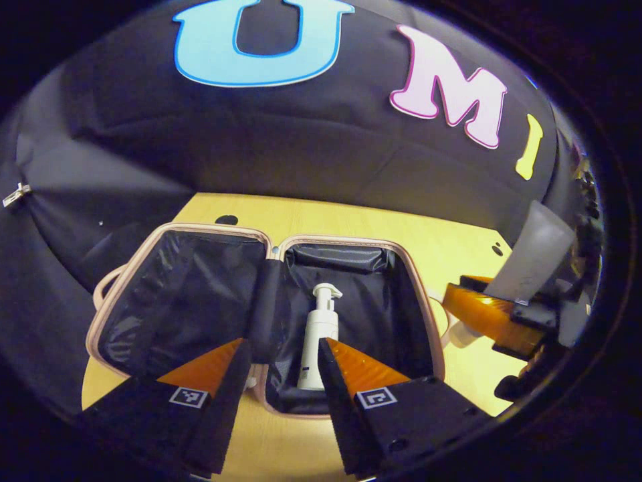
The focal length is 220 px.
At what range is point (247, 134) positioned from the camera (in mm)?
360

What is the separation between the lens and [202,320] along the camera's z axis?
22.5 centimetres

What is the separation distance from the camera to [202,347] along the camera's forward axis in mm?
197

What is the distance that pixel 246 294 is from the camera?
0.276 meters

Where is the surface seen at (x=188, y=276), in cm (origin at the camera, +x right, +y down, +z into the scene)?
(-19.7, 6.2, 27.3)

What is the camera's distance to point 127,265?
23.5 cm

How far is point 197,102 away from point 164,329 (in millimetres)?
432

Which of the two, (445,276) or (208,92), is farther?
(445,276)

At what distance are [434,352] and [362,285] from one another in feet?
0.628

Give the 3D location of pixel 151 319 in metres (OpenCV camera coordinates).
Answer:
(-0.221, 0.121, 0.201)

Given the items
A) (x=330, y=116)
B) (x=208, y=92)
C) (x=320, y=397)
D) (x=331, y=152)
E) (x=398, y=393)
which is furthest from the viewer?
(x=331, y=152)

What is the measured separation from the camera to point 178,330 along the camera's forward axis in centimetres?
20.4

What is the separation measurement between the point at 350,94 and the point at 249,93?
0.595 feet

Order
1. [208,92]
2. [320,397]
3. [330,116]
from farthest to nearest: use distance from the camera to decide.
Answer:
[330,116]
[208,92]
[320,397]

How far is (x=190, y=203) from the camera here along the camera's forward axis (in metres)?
0.511

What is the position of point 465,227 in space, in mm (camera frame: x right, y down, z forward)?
(542, -56, 662)

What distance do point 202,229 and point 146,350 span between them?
0.257m

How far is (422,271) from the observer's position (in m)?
0.470

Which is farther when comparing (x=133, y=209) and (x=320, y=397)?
(x=133, y=209)

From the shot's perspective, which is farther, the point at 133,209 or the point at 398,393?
the point at 133,209

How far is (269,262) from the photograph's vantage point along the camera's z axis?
1.000ft

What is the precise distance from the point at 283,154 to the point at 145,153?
339 mm
